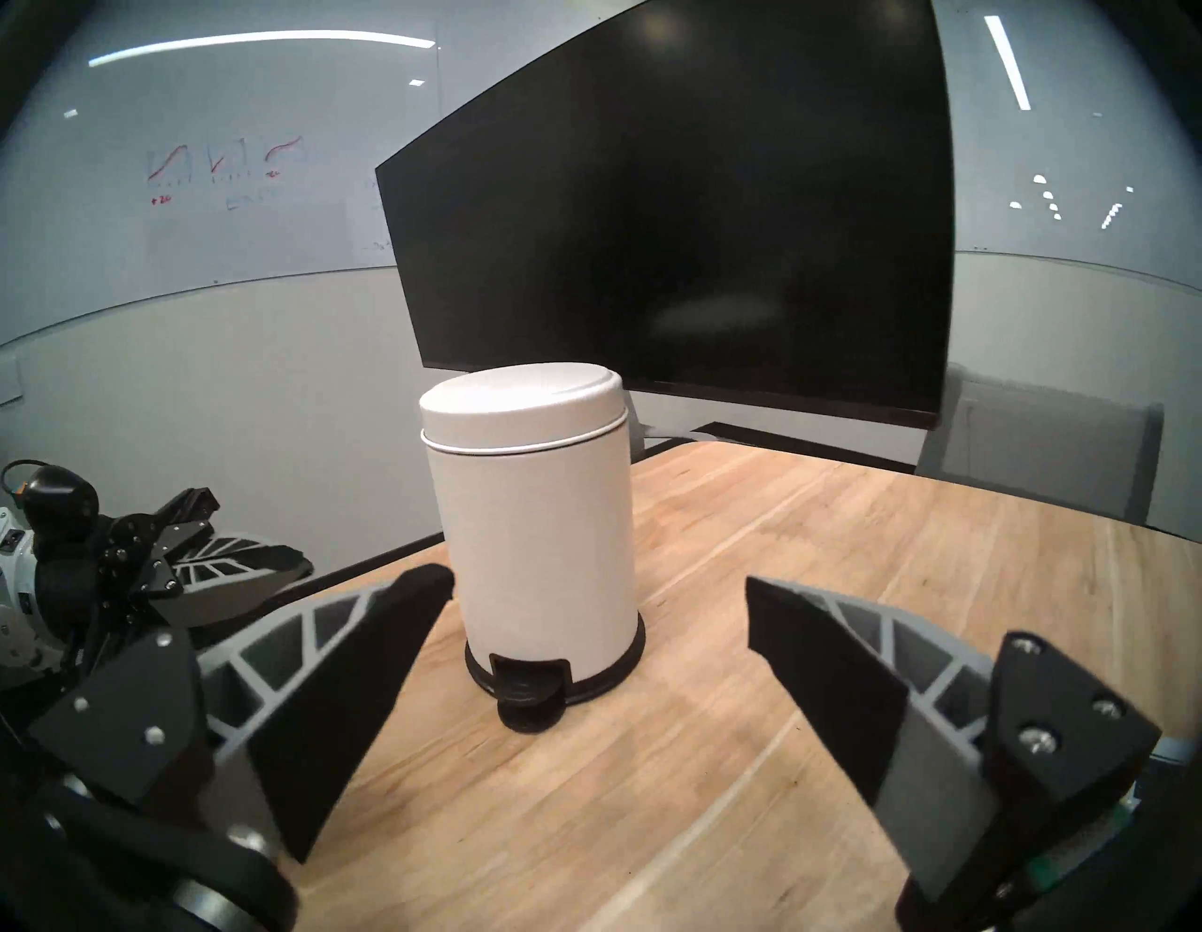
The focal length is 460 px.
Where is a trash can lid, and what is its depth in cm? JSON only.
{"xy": [511, 409], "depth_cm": 29.6}
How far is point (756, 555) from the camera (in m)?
0.58
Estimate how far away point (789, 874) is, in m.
0.23
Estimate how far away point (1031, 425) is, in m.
0.72
